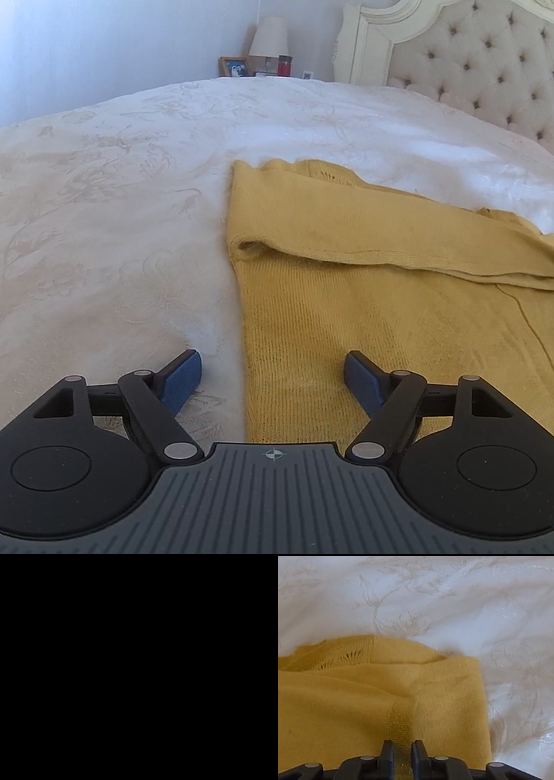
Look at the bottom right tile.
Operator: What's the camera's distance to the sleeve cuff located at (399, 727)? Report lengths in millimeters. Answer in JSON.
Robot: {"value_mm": 170}
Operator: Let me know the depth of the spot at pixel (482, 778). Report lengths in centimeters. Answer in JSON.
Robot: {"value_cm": 8.6}
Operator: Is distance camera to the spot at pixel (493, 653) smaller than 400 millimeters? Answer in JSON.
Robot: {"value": true}
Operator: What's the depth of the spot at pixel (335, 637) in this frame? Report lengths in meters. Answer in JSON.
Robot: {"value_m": 0.238}
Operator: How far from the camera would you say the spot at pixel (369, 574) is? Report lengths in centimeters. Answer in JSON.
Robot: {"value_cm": 30.2}
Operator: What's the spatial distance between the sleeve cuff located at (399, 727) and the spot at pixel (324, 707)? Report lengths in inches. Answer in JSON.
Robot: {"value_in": 2.3}
